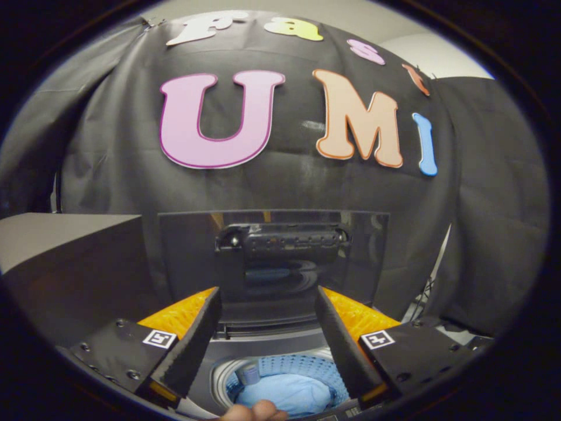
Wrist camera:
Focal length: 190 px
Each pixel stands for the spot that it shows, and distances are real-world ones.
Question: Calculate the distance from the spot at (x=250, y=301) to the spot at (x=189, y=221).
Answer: 16.9 cm

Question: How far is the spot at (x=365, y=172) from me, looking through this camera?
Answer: 48.4 cm

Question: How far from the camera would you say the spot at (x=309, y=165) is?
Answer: 44.5 cm

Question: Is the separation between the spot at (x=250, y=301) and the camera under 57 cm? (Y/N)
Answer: Y

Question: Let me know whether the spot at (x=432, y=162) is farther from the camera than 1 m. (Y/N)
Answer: N

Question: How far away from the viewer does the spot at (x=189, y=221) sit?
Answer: 23.1 cm

